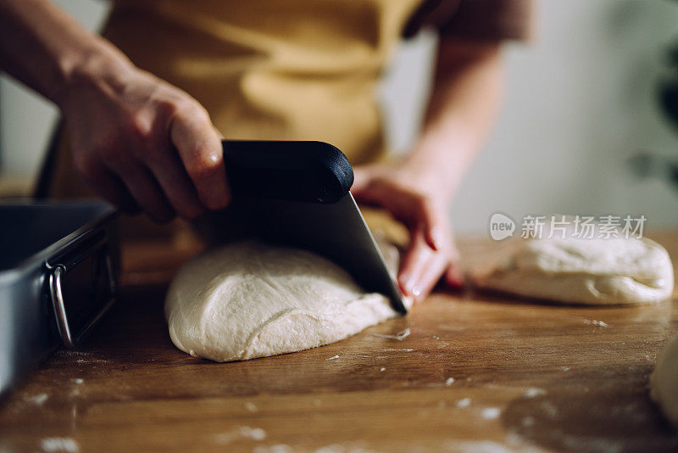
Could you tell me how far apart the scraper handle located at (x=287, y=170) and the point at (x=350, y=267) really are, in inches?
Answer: Around 4.7 inches.
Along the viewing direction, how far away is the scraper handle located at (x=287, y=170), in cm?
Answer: Maybe 42.2 centimetres.
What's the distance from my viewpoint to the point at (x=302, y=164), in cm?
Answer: Estimated at 41.3 centimetres.
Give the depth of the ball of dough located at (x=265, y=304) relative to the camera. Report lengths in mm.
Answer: The camera is 444 millimetres from the ball of dough located at (x=265, y=304).
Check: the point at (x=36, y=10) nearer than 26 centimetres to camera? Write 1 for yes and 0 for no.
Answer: 0
